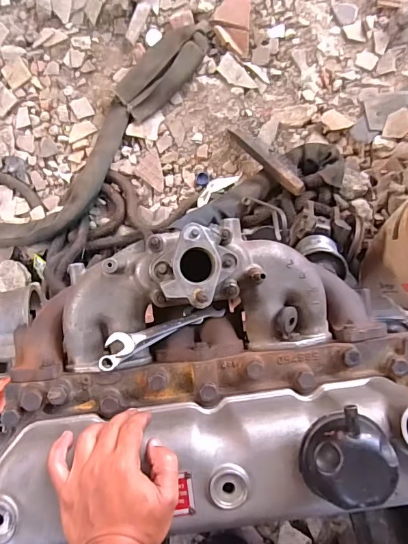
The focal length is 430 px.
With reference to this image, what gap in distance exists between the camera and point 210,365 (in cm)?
49.5

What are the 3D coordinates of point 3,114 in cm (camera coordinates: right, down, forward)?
(-49.6, -38.6, 104.5)

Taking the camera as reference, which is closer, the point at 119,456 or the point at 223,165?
the point at 119,456

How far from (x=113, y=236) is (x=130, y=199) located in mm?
99

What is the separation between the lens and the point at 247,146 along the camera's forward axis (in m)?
1.051

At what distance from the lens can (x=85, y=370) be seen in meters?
0.494

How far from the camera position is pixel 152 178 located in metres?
1.053

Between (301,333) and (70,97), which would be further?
(70,97)

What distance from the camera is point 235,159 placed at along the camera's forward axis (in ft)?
3.478

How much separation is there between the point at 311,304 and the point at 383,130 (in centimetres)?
72.1

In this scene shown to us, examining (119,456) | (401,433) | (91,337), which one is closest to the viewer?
(119,456)

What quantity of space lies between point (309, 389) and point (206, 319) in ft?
0.468

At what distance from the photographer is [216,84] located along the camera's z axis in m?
1.060

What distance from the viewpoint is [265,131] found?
3.489 feet

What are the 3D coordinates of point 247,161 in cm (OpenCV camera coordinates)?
(9.9, -26.1, 105.5)

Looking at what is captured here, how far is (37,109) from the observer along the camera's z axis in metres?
1.058

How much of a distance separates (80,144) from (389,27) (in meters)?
0.774

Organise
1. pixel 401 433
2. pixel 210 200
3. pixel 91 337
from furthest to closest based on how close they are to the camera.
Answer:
pixel 210 200, pixel 91 337, pixel 401 433

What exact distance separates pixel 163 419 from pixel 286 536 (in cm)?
78.5

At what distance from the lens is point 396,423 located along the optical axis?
17.00 inches

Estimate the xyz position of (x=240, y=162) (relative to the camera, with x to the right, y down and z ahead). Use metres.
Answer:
(0.082, -0.259, 1.058)

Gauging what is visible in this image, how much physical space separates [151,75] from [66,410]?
843mm
